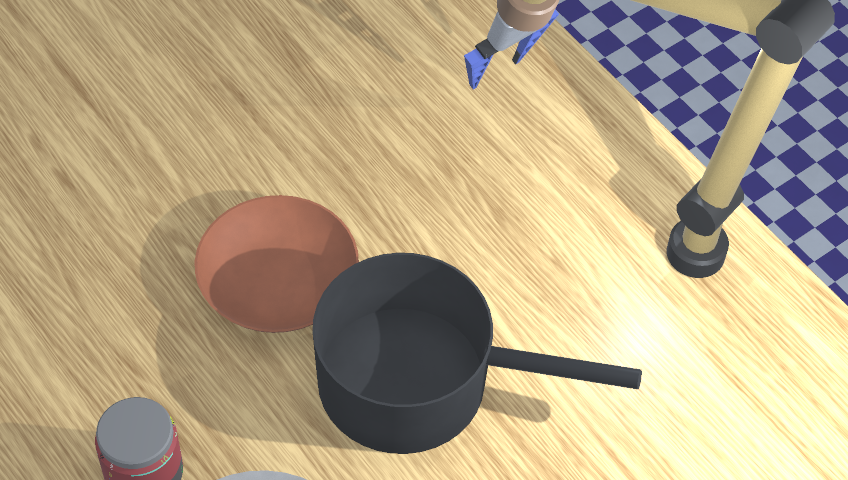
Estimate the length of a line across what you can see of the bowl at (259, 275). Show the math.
Real size ≈ 18.3 cm
Opposite edges: (228, 319), (314, 202)
Size in the image = √((314 - 228)² + (319 - 202)²) = 145 px
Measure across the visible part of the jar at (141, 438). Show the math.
Real size ≈ 8.6 cm
Opposite edges: (95, 438), (177, 438)
Size in the image = 177 - 95 = 82 px
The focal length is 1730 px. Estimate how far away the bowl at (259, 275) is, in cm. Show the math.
Distance = focal length · real size / size in the image = 1730 · 18.3 / 145 = 218.3 cm
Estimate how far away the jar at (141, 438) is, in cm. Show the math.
Distance = focal length · real size / size in the image = 1730 · 8.6 / 82 = 181.4 cm
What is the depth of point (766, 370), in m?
2.027
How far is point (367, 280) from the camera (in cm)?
199.2
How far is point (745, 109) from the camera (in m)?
1.836
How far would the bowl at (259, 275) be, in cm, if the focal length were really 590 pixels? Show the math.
Distance = focal length · real size / size in the image = 590 · 18.3 / 145 = 74.5 cm
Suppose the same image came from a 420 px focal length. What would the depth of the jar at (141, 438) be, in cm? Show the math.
Distance = focal length · real size / size in the image = 420 · 8.6 / 82 = 44.0 cm
